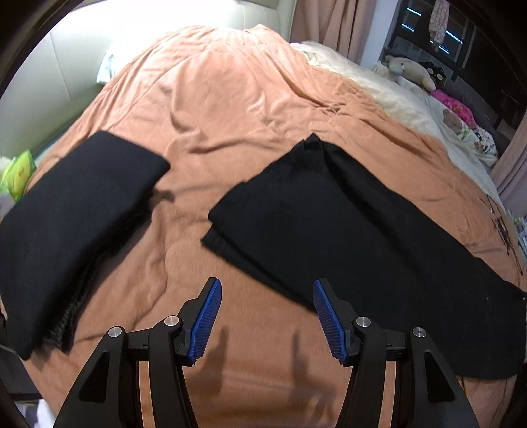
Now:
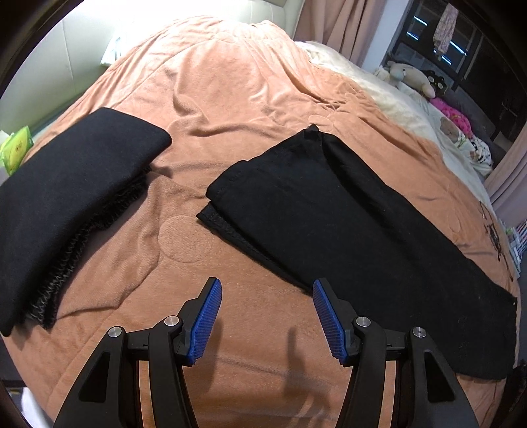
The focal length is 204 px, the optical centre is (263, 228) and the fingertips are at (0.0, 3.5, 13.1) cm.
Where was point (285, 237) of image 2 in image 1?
[288, 258]
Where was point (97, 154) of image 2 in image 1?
[98, 181]
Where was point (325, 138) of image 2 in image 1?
[326, 147]
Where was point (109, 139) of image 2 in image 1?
[109, 167]
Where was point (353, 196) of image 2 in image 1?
[355, 208]
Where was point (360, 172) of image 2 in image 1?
[362, 180]
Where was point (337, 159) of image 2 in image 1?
[339, 169]
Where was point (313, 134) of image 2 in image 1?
[313, 144]
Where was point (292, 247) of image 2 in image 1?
[296, 268]
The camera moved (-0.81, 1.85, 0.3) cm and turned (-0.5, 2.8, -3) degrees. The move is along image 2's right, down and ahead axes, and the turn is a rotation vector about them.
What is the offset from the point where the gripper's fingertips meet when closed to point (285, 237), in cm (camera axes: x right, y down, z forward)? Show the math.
Match in image 1: (288, 258)
Lens distortion: small
Without the rotation = (288, 258) rotated by (0.5, -2.8, 3) degrees = (276, 257)
Disparity in y = 257 − 237 = 20 px
Pixels from centre = 257 − 228 = 29 px
Depth = (focal length × move down − pixels from centre × move ahead) ÷ disparity = (204 × 1.85 − 29 × 0.3) ÷ 20 = (377.4 − 8.7) ÷ 20 = 368.7 ÷ 20 = 18.4 cm
Right of the camera = (x − centre x) × depth ÷ focal length = (285 − 263) × 18.4 ÷ 204 = 2.0 cm
Down from the camera = (y − centre y) × depth ÷ focal length = (237 − 228) × 18.4 ÷ 204 = 0.8 cm
From the fingertips = (right, down, depth) − fingertips = (2.0, 0.8, 18.4) − (0.0, 3.5, 13.1) = (2.0, -2.7, 5.3) cm
Is that point where the fingertips would close? no
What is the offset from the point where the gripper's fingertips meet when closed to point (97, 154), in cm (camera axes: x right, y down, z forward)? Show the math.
Match in image 1: (98, 181)
Lens distortion: too large to triangulate
Estimated depth ≈ 14.9 cm
Right of the camera ≈ -17.5 cm
Down from the camera ≈ -7.8 cm
From the fingertips = (right, down, depth) − fingertips = (-17.5, -7.8, 14.9) − (0.0, 3.5, 13.1) = (-17.5, -11.3, 1.8) cm
Is that point where the fingertips would close? no
